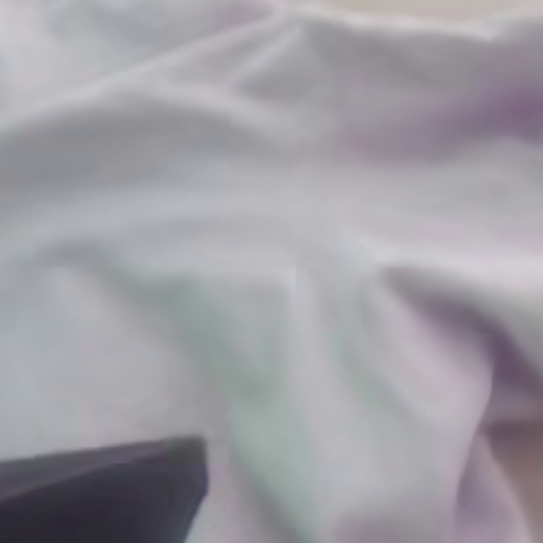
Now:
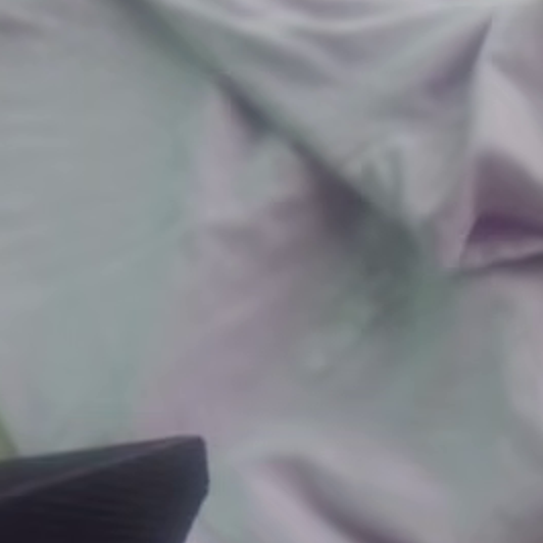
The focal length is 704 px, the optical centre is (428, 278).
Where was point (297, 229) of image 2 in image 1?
out of view
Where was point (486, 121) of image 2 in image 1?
out of view
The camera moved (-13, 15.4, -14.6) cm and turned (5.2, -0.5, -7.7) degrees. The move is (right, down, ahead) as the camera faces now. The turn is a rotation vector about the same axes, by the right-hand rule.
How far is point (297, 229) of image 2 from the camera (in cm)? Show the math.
Same point in image 1: out of view, so can't triangulate
Depth ≈ 31.3 cm
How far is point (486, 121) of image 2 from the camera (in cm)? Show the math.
Same point in image 1: out of view, so can't triangulate
Depth ≈ 27.4 cm
